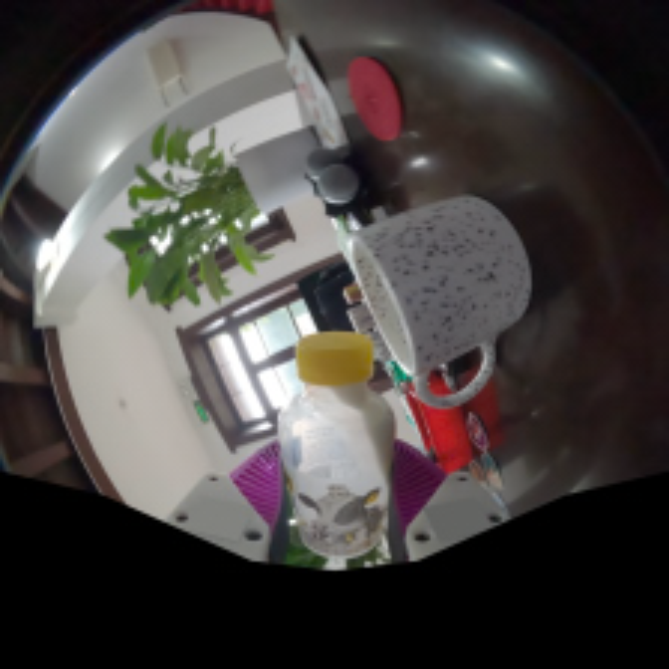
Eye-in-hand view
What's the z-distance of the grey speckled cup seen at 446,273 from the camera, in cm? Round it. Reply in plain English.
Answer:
The distance from the camera to the grey speckled cup seen at 446,273 is 11 centimeters.
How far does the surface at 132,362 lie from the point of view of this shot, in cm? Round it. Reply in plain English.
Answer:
From the viewpoint of this photo, the surface at 132,362 is 249 centimeters away.
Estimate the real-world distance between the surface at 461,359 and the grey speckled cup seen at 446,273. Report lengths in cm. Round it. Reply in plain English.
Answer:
The Euclidean distance from the surface at 461,359 to the grey speckled cup seen at 446,273 measures 18 centimeters.
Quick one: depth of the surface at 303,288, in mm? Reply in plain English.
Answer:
The surface at 303,288 sits 1018 millimeters from the camera.
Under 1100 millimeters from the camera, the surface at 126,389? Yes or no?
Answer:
no
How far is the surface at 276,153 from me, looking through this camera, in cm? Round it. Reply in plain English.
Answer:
The surface at 276,153 sits 39 centimeters from the camera.
